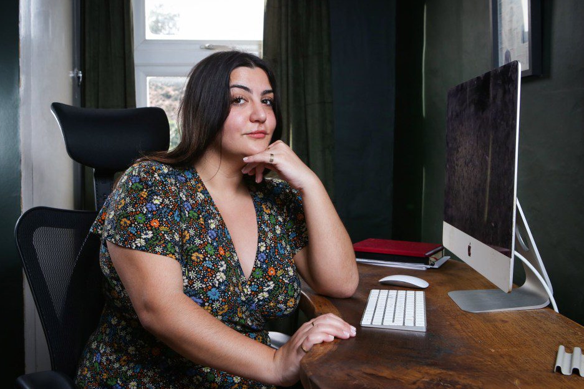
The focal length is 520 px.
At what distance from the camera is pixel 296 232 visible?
1.44m

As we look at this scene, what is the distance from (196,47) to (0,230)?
1454 mm

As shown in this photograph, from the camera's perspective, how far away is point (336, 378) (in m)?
0.80

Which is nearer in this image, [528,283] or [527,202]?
[528,283]

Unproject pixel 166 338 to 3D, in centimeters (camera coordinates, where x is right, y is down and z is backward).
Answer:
(-25, 28, -103)

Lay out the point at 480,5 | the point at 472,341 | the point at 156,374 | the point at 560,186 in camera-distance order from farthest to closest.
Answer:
the point at 480,5 > the point at 560,186 > the point at 156,374 > the point at 472,341

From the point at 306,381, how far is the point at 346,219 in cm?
204

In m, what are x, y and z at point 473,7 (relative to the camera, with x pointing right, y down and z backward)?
(0.68, -0.71, -1.97)

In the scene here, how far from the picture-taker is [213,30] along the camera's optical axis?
287cm

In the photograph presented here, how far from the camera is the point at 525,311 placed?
1.15 meters

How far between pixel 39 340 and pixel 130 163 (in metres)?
1.00

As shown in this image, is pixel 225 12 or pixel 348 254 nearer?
pixel 348 254

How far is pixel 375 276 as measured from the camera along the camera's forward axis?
155 centimetres

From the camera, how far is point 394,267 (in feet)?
5.46

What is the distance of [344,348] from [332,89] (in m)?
2.00

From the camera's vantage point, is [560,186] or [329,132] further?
[329,132]

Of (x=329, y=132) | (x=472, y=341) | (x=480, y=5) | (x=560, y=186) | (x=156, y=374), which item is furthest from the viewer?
(x=329, y=132)

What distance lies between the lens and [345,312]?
1.21 meters

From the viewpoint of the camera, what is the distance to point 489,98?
3.59ft

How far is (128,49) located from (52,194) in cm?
83

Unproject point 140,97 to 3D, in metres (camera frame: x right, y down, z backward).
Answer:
(-0.82, -0.52, -2.81)

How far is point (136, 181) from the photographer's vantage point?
112cm

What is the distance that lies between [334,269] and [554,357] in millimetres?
559
